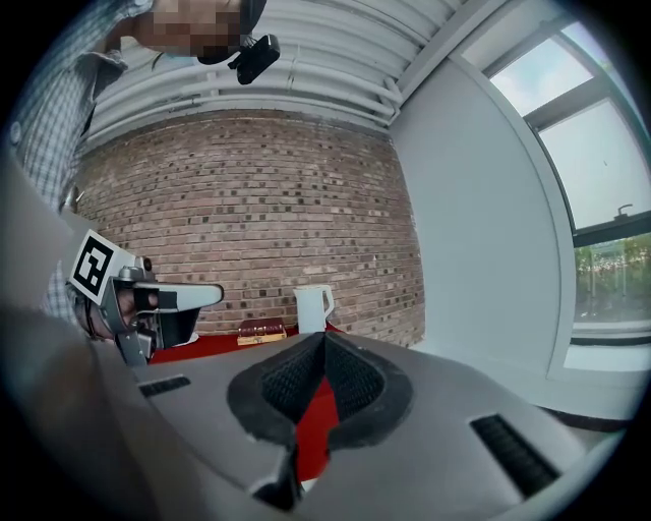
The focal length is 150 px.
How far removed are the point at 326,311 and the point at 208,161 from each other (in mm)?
1293

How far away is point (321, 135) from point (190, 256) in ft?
4.455

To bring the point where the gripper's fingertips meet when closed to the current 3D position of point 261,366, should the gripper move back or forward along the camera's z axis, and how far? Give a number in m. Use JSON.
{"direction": "back", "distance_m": 0.049}

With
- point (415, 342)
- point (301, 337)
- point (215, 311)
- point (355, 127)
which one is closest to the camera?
point (301, 337)

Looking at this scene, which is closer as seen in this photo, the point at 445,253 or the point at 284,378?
the point at 284,378

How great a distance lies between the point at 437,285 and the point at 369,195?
0.940 meters

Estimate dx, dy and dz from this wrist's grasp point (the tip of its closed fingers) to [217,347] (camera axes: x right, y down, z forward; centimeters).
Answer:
(-51.3, 37.7, 48.2)

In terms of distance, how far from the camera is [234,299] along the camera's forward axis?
0.806 metres

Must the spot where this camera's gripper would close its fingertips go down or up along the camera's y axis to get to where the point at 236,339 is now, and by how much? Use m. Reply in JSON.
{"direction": "down", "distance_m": 0.382}

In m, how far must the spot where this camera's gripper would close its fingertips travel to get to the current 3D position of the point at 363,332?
1.070

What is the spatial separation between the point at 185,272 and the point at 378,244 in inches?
52.17

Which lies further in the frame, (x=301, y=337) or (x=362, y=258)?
(x=362, y=258)

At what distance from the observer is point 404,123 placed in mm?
1185

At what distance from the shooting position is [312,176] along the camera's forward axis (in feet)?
3.426

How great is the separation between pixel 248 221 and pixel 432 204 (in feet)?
4.633

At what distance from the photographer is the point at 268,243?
0.903m

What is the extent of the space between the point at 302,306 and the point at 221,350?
45.0cm

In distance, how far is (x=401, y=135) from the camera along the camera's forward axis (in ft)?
4.163

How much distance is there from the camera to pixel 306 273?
953mm

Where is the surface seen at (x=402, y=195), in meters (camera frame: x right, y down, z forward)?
(0.724, -0.587, 1.298)

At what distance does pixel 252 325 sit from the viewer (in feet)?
2.352

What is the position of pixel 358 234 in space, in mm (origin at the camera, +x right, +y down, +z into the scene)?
(244, -173, 1099)

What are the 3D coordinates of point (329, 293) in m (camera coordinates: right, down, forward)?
(0.022, 0.197, 0.843)

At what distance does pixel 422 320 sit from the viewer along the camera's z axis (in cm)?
120.6

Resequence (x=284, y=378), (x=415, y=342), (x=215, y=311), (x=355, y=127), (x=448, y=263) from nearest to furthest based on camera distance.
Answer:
(x=284, y=378) < (x=215, y=311) < (x=448, y=263) < (x=415, y=342) < (x=355, y=127)

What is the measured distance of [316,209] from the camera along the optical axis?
3.358 feet

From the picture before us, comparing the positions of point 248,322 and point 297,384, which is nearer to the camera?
point 297,384
